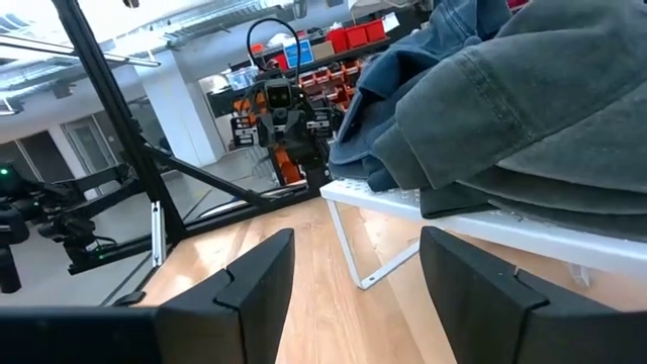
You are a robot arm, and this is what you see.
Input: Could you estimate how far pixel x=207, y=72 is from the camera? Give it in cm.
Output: 505.9 cm.
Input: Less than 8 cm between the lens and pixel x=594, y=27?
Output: No.
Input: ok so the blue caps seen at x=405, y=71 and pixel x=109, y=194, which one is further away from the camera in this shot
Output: Pixel x=109, y=194.
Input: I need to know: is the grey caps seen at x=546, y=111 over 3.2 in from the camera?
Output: Yes.
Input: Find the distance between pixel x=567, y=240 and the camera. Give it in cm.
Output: 15.8 cm.
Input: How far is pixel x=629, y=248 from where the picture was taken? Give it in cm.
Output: 14.1 cm.
